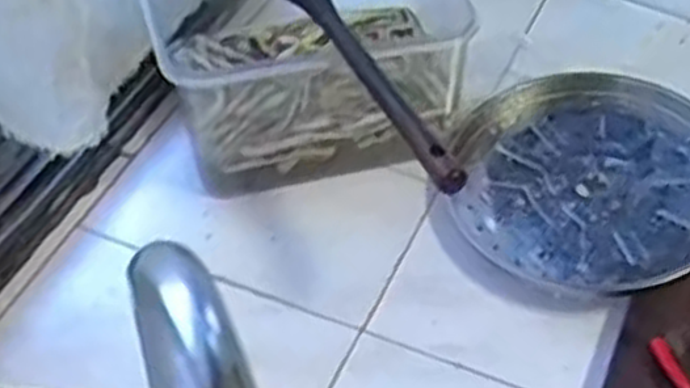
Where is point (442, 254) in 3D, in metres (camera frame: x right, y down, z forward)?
(0.072, 0.045, 0.719)

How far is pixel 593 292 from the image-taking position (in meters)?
0.671

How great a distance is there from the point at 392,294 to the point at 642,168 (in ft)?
0.745

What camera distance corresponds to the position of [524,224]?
2.374 feet

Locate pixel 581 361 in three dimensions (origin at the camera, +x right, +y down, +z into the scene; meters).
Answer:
(0.162, 0.115, 0.650)

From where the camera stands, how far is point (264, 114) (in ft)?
2.445

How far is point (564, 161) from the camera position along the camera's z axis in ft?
2.514

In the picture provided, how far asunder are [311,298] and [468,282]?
0.368ft

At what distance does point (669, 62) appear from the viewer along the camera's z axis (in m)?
0.864

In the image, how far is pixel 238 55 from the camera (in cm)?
79.0

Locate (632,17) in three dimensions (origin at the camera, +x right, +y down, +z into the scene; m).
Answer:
(0.265, -0.164, 0.886)

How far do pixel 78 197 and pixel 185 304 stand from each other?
0.494m

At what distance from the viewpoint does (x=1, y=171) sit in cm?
75.7

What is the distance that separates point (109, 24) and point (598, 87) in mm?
374

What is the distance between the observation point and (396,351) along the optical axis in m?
0.668

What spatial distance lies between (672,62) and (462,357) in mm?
375

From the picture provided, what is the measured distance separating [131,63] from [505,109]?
284 mm

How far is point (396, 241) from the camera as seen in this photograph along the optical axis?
72.6 cm
